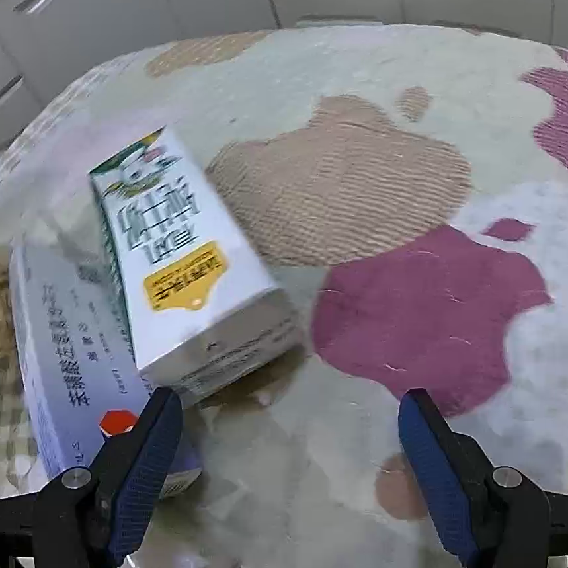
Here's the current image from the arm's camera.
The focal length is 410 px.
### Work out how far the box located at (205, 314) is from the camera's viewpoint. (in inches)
4.2

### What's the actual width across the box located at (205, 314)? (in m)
0.044

